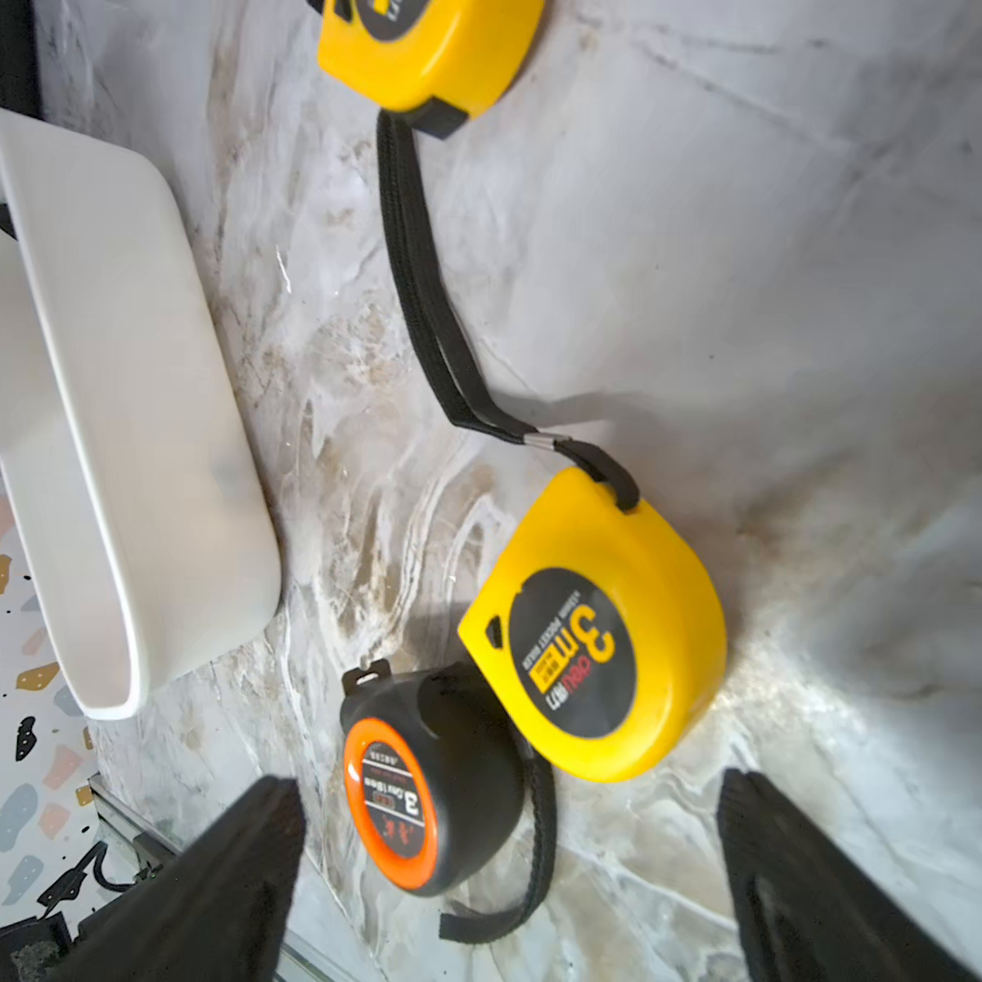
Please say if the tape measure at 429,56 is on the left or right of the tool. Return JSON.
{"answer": "left"}
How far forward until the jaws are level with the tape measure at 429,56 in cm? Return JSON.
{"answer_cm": 7.7}
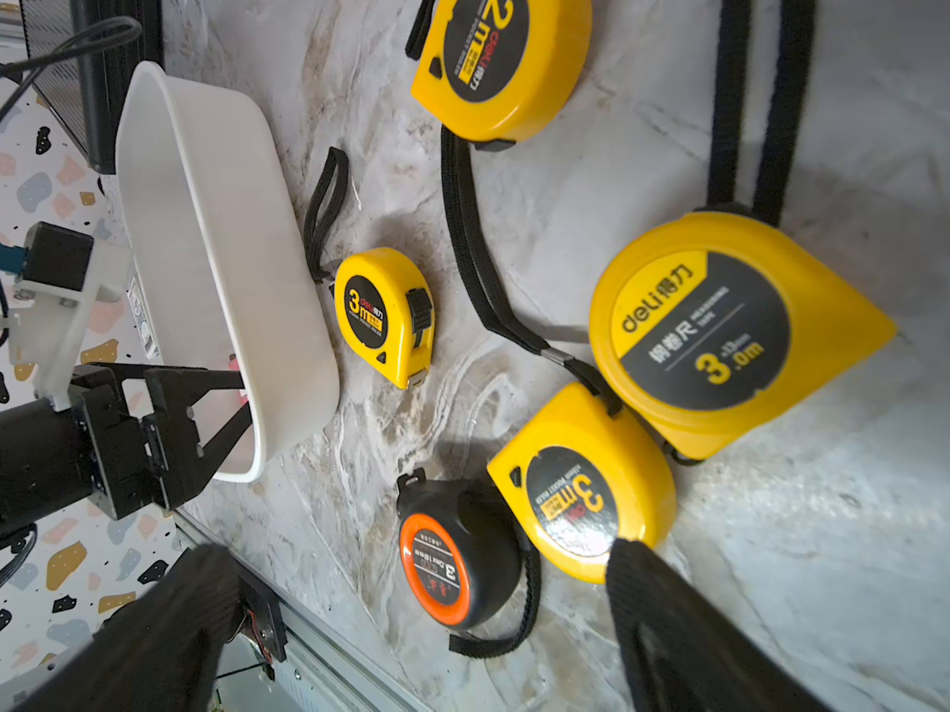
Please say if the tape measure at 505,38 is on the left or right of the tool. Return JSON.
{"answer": "right"}
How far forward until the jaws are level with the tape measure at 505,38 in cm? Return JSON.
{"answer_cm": 9.5}
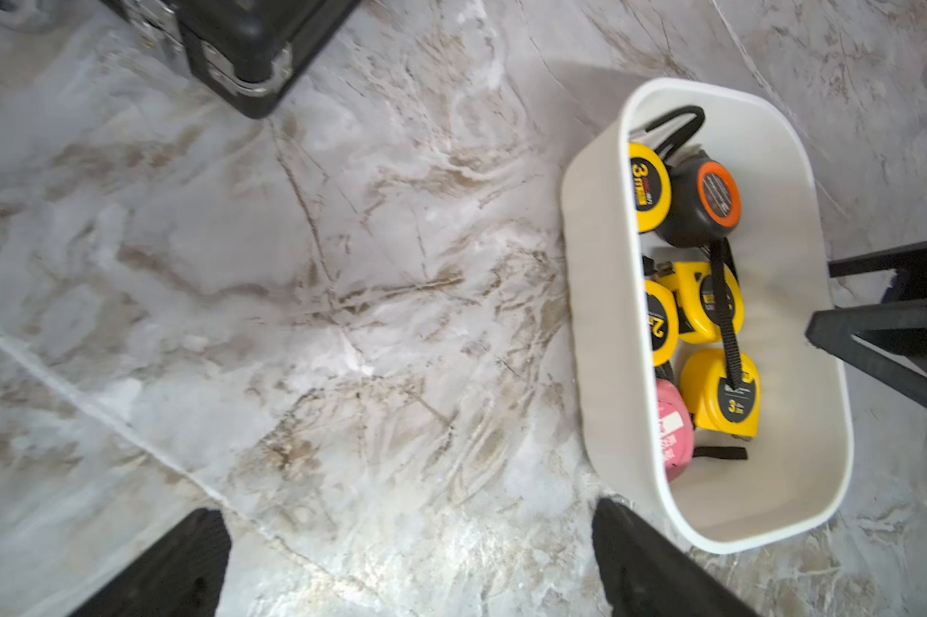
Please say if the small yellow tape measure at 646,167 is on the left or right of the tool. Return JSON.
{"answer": "right"}
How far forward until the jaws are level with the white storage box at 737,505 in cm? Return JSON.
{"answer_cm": 9.6}
